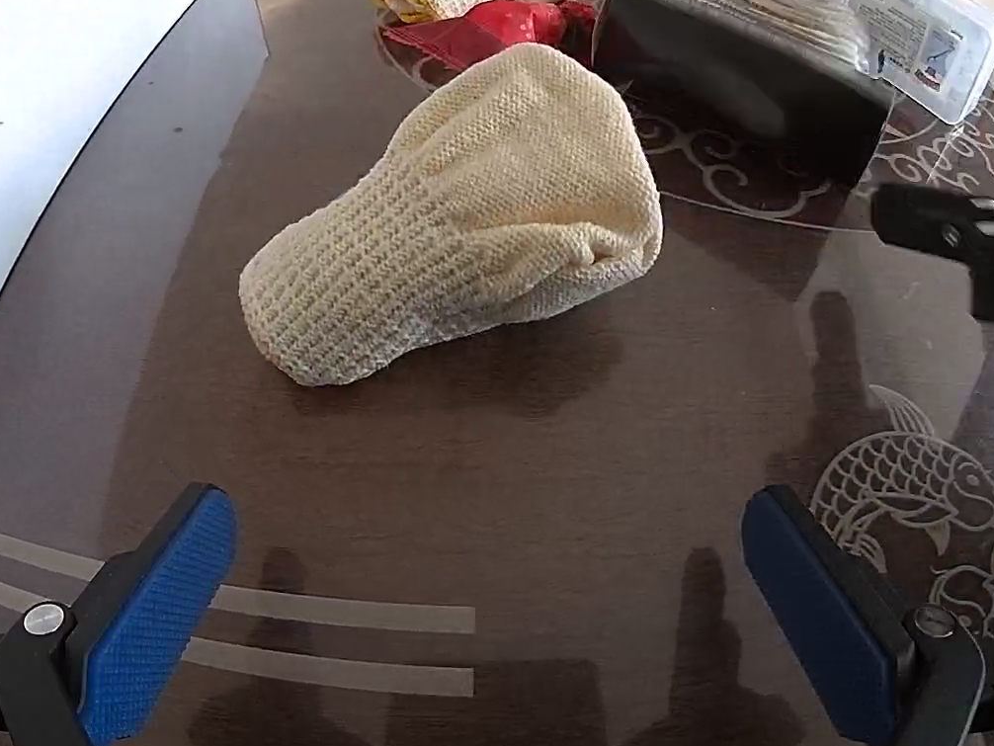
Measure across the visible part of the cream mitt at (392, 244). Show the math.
Physical size ≈ 10.1 cm
Edges: (242, 315), (636, 131)
Size in the image = √((636 − 242)² + (315 − 131)²) = 435 px
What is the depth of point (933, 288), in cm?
16.6
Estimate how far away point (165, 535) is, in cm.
8.7
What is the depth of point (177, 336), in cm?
15.9
